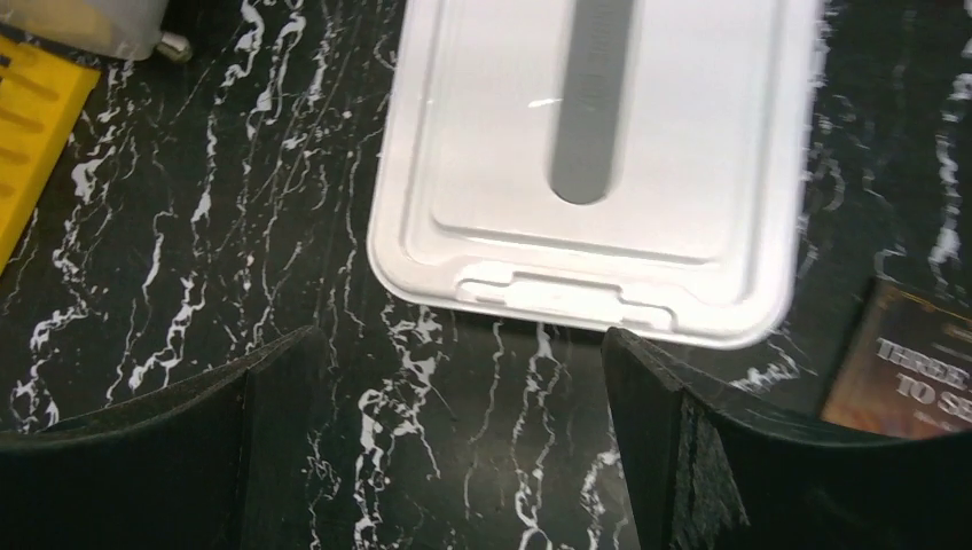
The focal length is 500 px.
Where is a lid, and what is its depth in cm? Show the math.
Location: (588, 191)
Edge pixels: (385, 136), (800, 177)
Size in the image = sqrt((800 - 385)^2 + (177 - 136)^2) = 417 px
True size: about 21.1 cm
Depth = focal length * true size / size in the image = 500 * 21.1 / 417 = 25.3 cm
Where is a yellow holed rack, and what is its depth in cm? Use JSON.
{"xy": [45, 85], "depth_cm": 45.2}
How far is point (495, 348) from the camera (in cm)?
40.3
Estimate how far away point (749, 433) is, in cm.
6.8
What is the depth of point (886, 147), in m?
0.38
